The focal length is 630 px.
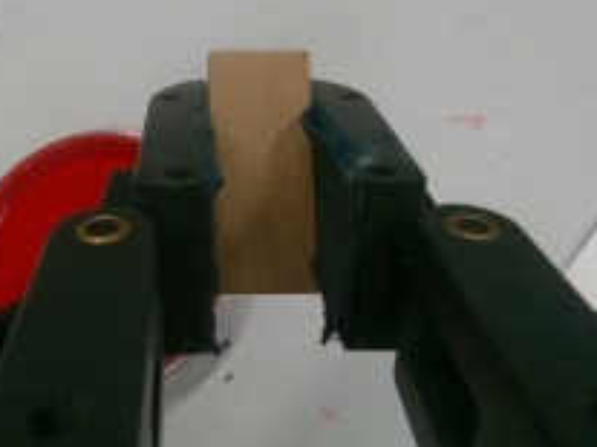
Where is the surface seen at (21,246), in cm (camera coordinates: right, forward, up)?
(-8.1, 17.5, -0.7)

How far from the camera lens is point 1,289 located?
17.1 centimetres

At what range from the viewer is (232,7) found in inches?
8.52

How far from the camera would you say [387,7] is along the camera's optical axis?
219 millimetres

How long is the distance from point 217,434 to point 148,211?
112mm

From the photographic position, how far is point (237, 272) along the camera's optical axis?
0.101 metres

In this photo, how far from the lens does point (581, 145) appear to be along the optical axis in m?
0.207

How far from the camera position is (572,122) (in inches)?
8.25

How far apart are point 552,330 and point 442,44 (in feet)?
0.550

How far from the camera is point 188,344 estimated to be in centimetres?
8.6

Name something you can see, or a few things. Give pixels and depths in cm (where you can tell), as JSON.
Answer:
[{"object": "red dish", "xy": [44, 220]}, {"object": "wooden block", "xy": [263, 168], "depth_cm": 10.1}]

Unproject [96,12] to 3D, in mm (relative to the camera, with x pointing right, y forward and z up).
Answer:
(-73, 213, 76)

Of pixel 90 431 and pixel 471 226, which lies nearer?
pixel 90 431

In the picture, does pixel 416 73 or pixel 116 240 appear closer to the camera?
pixel 116 240

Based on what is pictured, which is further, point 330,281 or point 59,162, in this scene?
point 59,162

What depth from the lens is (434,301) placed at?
77mm

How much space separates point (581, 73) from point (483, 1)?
4.0 centimetres

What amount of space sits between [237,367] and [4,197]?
0.085 meters
